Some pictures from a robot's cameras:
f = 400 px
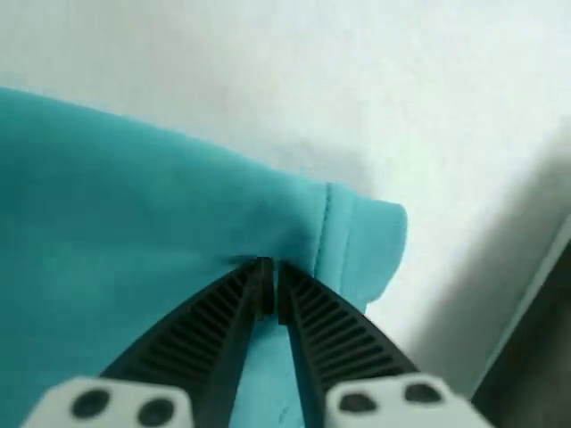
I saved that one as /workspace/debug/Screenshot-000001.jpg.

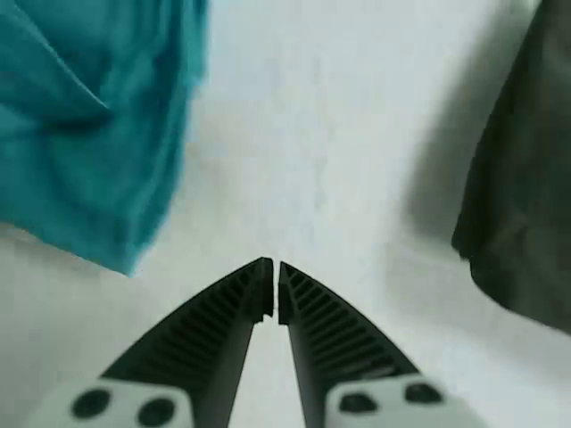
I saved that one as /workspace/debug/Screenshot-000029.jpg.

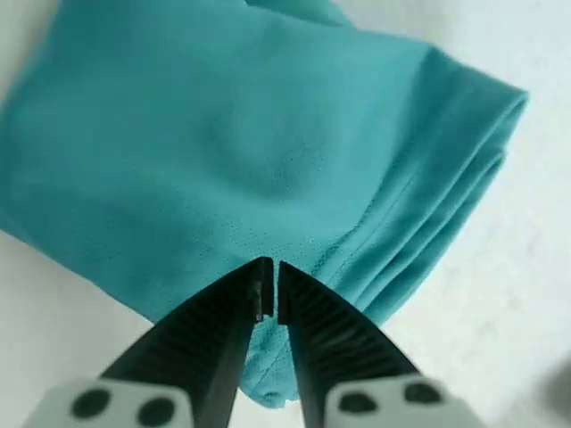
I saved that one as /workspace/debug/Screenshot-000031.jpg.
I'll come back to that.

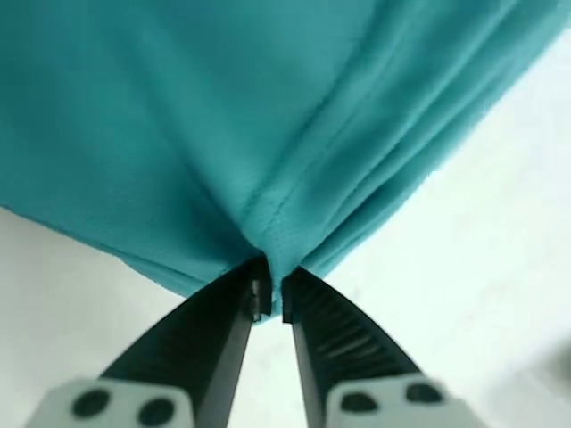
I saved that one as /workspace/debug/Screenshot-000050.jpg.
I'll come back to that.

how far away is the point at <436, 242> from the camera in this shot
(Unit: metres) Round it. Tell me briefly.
The depth of the point at <436, 242> is 0.15 metres.
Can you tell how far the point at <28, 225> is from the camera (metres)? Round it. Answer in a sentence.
From the lens, the point at <28, 225> is about 0.15 metres away.
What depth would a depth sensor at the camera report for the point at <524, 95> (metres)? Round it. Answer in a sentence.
Along the camera's viewing axis, the point at <524, 95> is 0.12 metres out.
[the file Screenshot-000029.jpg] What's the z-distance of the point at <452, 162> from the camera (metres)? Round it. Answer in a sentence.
Seen from the camera, the point at <452, 162> lies at a depth of 0.20 metres.
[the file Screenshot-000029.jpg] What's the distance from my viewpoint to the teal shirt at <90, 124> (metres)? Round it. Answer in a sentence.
From where the picture was taken, the teal shirt at <90, 124> is about 0.18 metres away.
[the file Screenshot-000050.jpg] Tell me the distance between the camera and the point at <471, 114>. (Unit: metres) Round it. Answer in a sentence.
The photo places the point at <471, 114> at a depth of 0.12 metres.
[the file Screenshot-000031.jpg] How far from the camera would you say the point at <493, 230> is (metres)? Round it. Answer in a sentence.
The estimated depth of the point at <493, 230> from the camera is 0.18 metres.
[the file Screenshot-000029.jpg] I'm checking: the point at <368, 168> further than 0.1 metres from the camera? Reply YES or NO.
YES.
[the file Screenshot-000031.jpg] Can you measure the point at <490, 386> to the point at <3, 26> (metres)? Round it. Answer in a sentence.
As the crow flies, the point at <490, 386> to the point at <3, 26> is 0.27 metres.
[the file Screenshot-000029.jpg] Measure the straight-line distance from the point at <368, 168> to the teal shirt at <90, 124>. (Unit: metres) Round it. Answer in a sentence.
The distance separating the point at <368, 168> and the teal shirt at <90, 124> is roughly 0.13 metres.
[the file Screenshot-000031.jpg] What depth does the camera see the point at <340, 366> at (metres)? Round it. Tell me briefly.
The point at <340, 366> sits 0.08 metres from the camera.
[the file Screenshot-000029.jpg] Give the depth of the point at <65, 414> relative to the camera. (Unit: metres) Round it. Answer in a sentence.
Relative to the camera, the point at <65, 414> sits at a depth of 0.07 metres.
